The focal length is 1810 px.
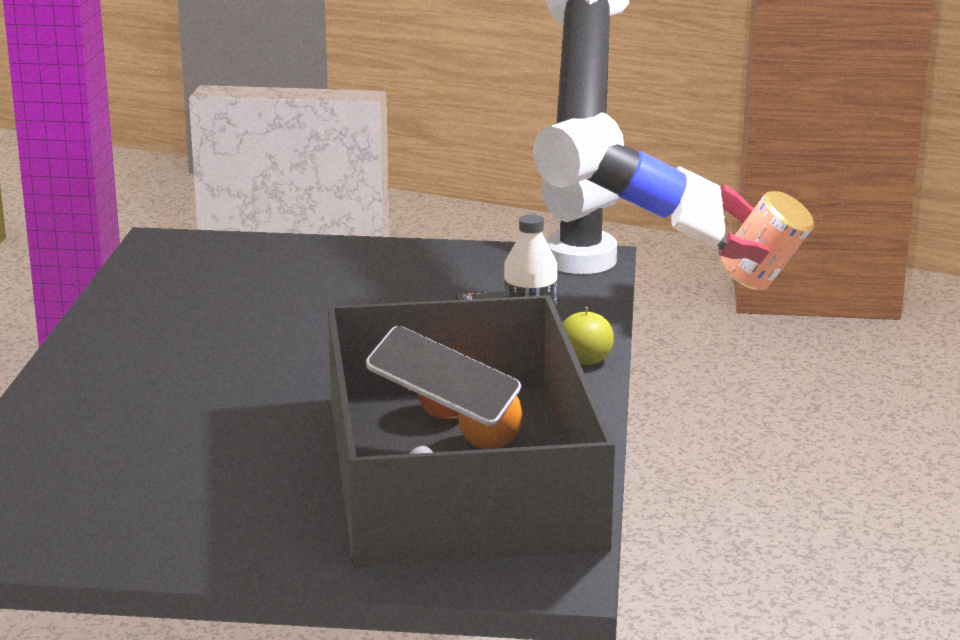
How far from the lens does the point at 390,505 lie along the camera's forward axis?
176.6cm

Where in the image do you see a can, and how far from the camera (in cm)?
(774, 232), 225.4 cm

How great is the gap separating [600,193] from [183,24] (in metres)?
2.98

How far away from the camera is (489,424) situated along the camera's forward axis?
193.9 cm

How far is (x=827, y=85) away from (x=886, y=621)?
4.803 ft

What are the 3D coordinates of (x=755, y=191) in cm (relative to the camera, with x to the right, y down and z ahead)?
(65.4, -30.5, 428.8)

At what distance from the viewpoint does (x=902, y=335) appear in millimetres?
4303

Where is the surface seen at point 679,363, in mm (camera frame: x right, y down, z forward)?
(459, 100, 4154)

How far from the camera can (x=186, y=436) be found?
6.713ft

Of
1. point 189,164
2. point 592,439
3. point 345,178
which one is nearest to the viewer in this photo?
point 592,439

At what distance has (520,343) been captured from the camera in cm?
213.0

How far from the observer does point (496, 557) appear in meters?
1.81

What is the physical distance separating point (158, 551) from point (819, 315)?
9.308 ft

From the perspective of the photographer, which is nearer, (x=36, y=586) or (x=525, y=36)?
(x=36, y=586)

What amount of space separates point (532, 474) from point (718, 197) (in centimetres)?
65.4

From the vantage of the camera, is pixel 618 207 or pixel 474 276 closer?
pixel 474 276

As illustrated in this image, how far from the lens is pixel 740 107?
15.493ft

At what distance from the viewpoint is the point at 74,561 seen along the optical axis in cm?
179.8
